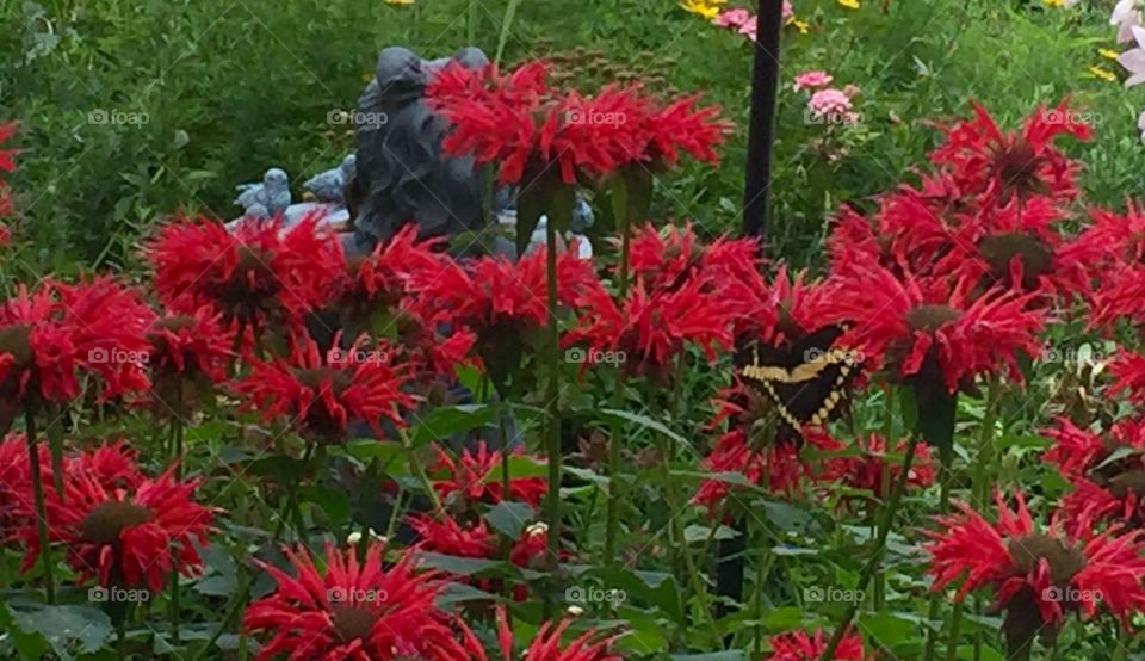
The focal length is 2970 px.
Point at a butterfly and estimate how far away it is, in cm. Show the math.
Location: (804, 378)
Endpoints: (769, 400), (854, 351)
Size in pixels = sqrt((854 - 769)^2 + (400 - 351)^2) = 98 px
Actual size: about 5.1 cm
Depth = focal length * actual size / size in pixels = 2970 * 5.1 / 98 = 154.6 cm
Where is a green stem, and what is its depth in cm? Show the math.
Location: (551, 402)
Endpoints: (551, 220), (551, 613)
Size in pixels = 613 - 220 = 393 px
Actual size: about 20.2 cm
Depth = focal length * actual size / size in pixels = 2970 * 20.2 / 393 = 152.7 cm
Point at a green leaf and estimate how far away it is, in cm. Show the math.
Location: (63, 624)
Endpoints: (8, 610), (110, 634)
Size in pixels = sqrt((110 - 8)^2 + (634 - 610)^2) = 105 px
Actual size: about 4.9 cm
Depth = focal length * actual size / size in pixels = 2970 * 4.9 / 105 = 138.6 cm
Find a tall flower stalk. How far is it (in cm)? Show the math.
Location: (877, 551)
Endpoints: (829, 659), (917, 437)
Size in pixels = sqrt((917 - 829)^2 + (659 - 437)^2) = 239 px
Actual size: about 11.6 cm
Depth = focal length * actual size / size in pixels = 2970 * 11.6 / 239 = 144.2 cm
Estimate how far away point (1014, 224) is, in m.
1.55
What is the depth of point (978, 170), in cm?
161.6
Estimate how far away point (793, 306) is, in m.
1.59
